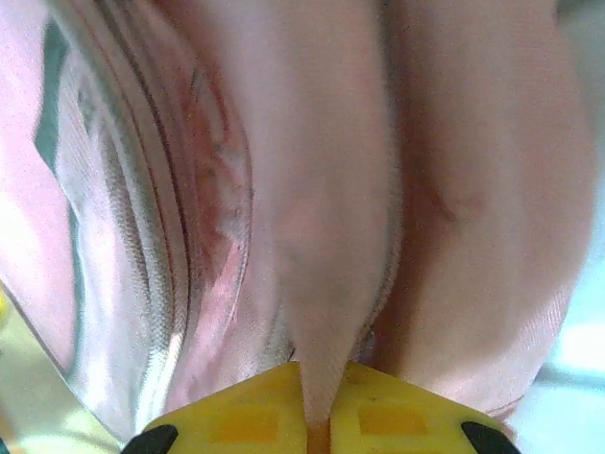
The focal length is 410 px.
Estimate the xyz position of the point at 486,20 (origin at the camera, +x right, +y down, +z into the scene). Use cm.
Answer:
(3.9, -4.4, 8.7)

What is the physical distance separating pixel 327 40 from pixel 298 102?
1.4 centimetres

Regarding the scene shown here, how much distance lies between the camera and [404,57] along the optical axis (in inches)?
3.63

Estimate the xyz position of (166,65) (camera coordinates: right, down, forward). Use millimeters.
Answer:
(-35, -41, 105)

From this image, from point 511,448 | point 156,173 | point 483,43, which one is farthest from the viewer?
point 156,173

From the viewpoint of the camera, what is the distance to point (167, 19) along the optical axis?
4.05 inches

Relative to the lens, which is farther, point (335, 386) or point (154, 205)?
point (154, 205)

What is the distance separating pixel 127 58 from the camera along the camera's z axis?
0.342 ft

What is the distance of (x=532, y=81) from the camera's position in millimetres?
91

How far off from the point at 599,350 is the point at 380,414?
0.08 metres

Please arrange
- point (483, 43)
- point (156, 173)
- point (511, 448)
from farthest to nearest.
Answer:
1. point (156, 173)
2. point (483, 43)
3. point (511, 448)

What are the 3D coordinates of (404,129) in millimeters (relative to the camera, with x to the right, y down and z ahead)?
(24, -23, 96)

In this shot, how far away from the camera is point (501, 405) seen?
0.12 meters

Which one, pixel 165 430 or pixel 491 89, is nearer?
pixel 165 430

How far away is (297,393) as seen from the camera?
0.07 meters

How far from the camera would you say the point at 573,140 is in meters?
0.09

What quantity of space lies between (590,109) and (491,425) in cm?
7.3

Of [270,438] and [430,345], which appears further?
[430,345]

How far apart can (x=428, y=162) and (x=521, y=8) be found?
0.04 m

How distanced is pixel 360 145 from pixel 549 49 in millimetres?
47

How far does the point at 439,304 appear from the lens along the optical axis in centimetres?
10.5

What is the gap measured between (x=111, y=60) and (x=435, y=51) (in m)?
0.08

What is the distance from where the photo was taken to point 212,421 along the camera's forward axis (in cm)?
6.8
